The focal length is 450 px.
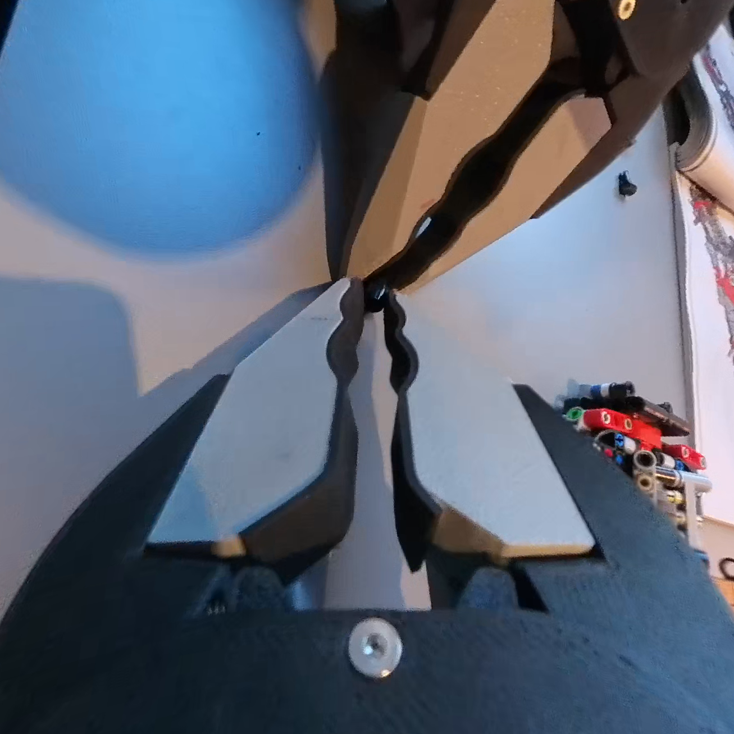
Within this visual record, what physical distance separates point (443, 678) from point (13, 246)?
132 millimetres

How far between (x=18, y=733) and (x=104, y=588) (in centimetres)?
1.5

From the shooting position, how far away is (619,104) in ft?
0.46

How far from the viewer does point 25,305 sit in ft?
0.37

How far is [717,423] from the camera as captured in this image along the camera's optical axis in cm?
29.4

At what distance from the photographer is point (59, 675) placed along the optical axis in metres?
0.05

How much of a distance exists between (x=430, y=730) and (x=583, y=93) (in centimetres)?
16.1

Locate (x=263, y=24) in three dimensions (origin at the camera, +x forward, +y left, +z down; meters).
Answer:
(0.160, 0.038, -0.129)

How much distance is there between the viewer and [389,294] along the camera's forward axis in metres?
0.13

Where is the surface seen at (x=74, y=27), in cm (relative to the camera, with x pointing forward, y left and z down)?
(12.6, 8.6, -10.1)

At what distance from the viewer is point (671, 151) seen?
33.2 cm

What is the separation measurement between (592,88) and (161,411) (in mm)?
167

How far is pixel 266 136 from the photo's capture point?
155 mm

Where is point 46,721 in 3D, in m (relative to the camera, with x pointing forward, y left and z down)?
(0.047, 0.031, 0.034)

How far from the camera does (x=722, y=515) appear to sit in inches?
10.81

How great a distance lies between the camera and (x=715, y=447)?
0.944 ft
